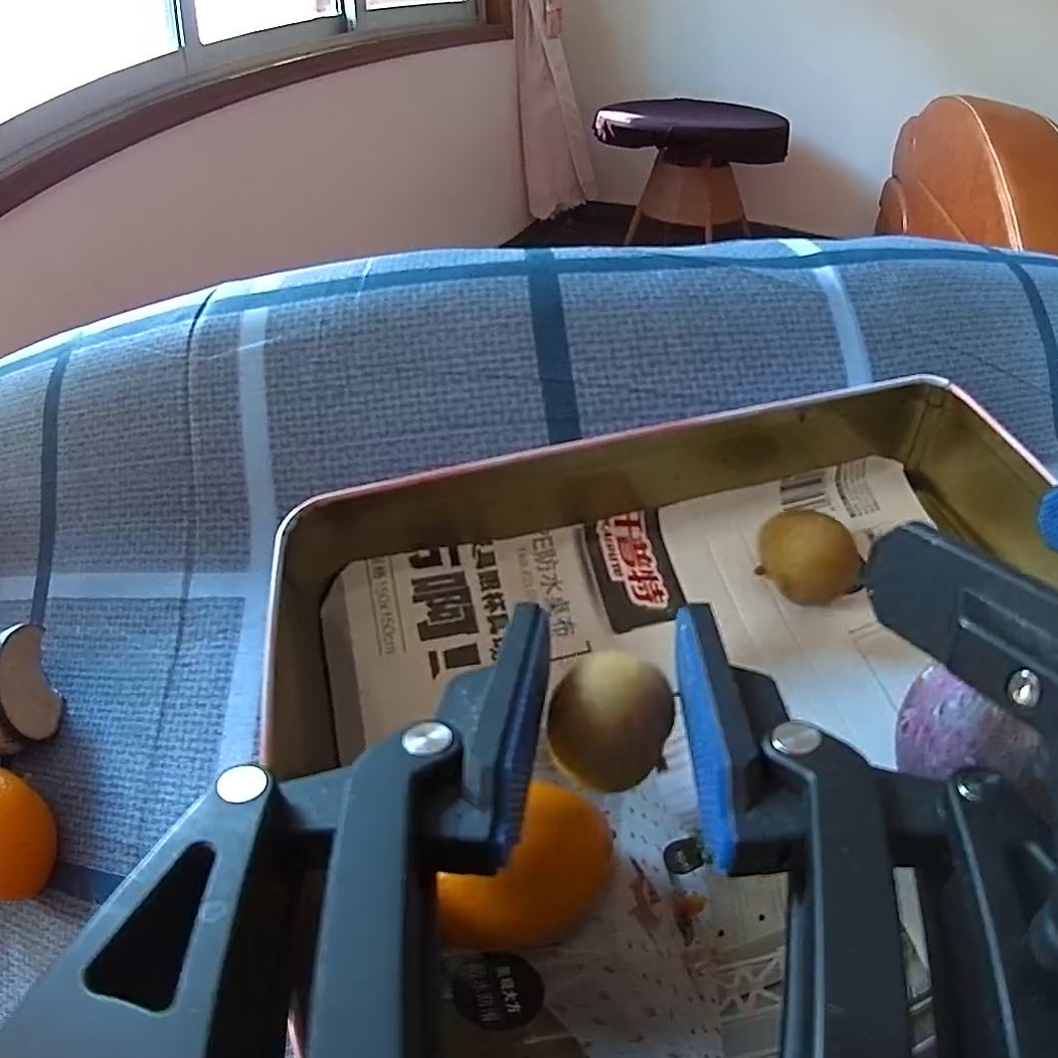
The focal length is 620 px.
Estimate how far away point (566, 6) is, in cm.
185.1
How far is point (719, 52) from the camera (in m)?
1.838
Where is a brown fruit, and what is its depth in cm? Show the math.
Position in the image: (807, 553)
Opposite edges: (806, 604), (812, 511)
Span in pixels = √((812 − 806)² + (604 − 511)²) = 93 px
Actual span ≈ 2.7 cm
Distance from the camera = focal length × actual span / span in pixels = 620 × 2.7 / 93 = 18.0 cm
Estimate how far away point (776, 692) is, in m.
0.092
